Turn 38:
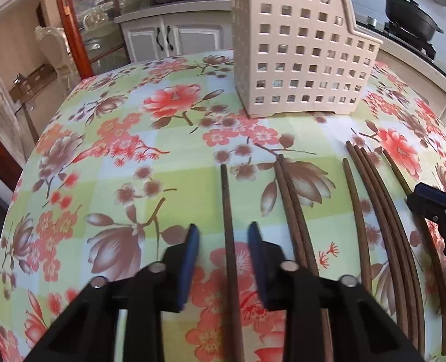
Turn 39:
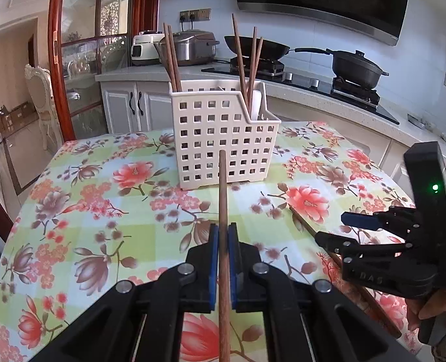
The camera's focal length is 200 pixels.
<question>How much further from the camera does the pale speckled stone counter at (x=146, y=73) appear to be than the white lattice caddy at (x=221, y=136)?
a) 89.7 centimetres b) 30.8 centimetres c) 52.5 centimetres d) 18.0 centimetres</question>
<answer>c</answer>
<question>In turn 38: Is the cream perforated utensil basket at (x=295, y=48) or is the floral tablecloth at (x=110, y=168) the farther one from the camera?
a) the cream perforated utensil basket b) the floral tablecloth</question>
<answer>b</answer>
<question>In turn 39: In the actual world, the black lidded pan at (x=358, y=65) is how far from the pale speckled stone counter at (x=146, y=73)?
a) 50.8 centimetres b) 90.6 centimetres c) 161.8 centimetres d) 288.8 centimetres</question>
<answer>b</answer>
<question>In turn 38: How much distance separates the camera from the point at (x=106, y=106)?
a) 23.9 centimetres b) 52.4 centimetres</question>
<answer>a</answer>
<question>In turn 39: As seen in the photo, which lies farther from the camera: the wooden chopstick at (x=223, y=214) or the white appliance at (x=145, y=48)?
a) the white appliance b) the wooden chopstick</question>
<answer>a</answer>
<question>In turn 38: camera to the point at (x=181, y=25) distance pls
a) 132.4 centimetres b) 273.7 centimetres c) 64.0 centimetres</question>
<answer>c</answer>
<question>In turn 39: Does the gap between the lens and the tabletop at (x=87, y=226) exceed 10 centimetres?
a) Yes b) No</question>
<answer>a</answer>
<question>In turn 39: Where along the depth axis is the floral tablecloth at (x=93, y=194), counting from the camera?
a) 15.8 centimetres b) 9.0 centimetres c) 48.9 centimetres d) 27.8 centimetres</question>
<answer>d</answer>
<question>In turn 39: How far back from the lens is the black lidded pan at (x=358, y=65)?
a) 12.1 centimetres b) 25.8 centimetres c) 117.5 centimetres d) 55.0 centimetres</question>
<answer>d</answer>
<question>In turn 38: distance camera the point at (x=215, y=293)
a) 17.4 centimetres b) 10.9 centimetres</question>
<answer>b</answer>
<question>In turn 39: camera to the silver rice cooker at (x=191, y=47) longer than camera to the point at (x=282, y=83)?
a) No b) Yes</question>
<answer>b</answer>
